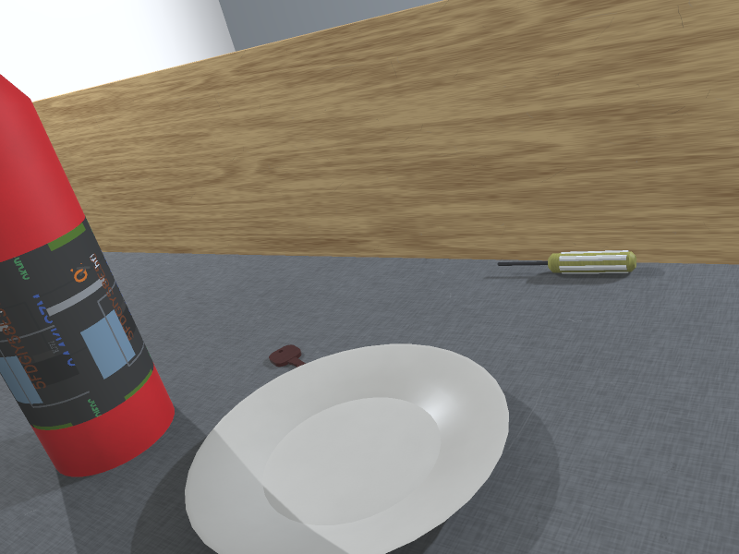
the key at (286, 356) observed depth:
0.506 metres
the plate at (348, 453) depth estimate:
0.380 metres
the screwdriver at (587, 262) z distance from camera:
0.499 metres
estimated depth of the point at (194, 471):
0.379 metres
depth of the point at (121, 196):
1.250 metres
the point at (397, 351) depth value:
0.443 metres
